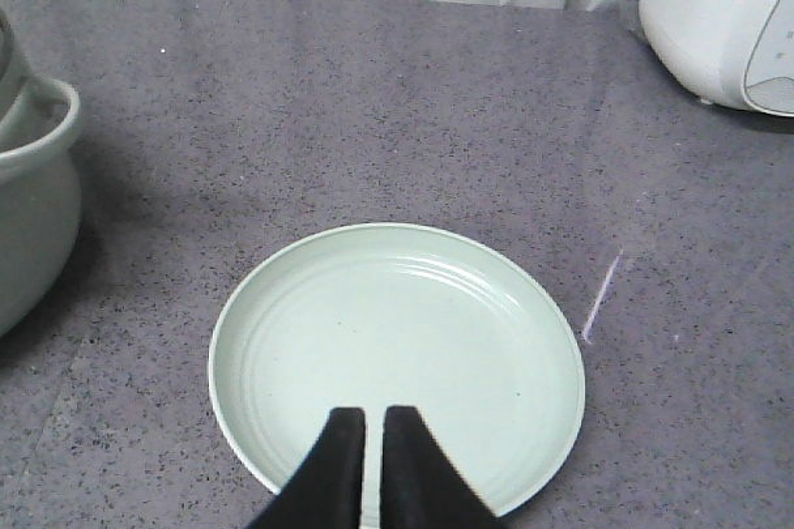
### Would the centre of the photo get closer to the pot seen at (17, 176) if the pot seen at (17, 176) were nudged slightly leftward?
No.

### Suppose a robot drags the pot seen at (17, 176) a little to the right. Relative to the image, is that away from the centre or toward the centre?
Toward the centre.

